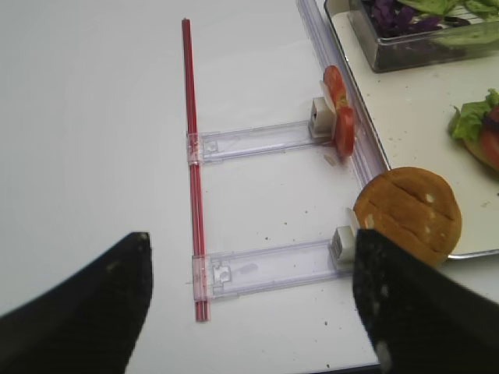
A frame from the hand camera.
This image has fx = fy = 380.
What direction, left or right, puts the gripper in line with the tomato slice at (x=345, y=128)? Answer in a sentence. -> Aligning the TCP with the tomato slice at (x=345, y=128) requires a shift to the right.
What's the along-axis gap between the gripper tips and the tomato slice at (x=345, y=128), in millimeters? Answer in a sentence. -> The remaining forward travel before the fingers are even with the tomato slice at (x=345, y=128) is 231 millimeters.
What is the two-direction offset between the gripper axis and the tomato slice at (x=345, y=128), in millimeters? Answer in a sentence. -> Aligning the claw with the tomato slice at (x=345, y=128) in gripper coordinates takes 88 millimeters right and 22 millimeters down.
